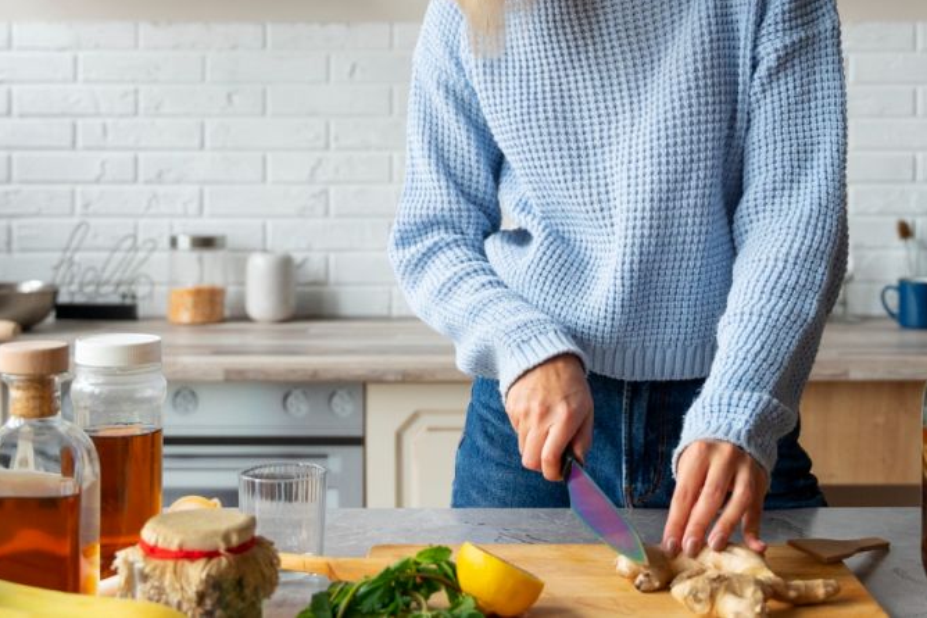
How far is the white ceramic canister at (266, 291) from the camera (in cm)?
340.2
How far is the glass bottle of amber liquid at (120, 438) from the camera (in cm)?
129.7
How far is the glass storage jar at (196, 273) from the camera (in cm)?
342.0
